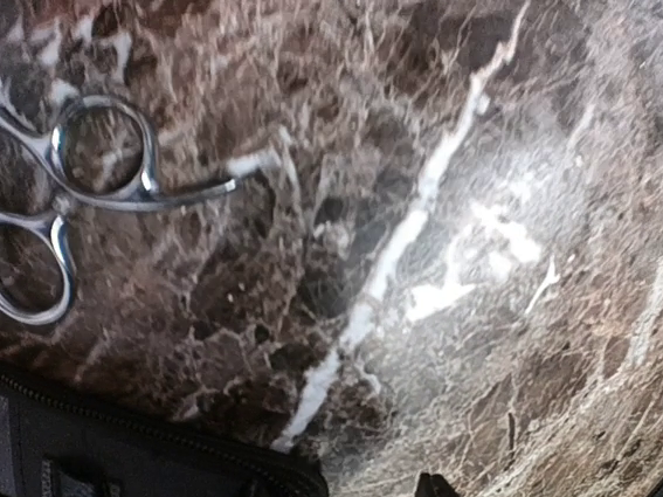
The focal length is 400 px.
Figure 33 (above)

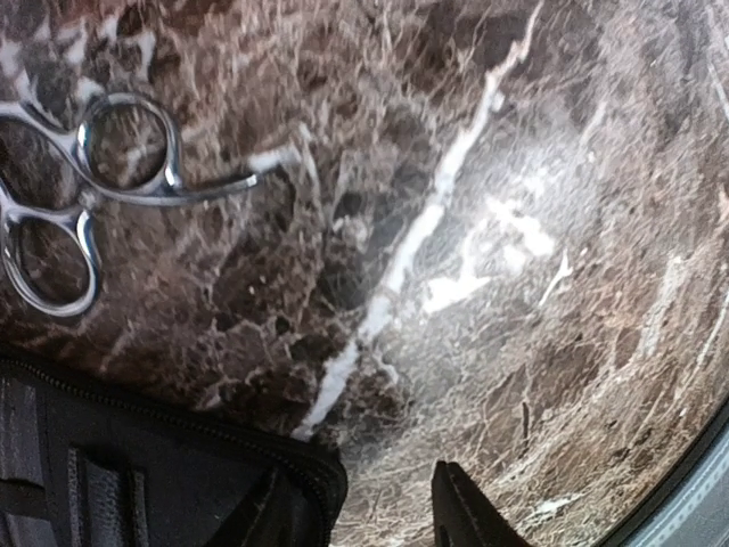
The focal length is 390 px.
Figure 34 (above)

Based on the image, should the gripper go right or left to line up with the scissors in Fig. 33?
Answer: left
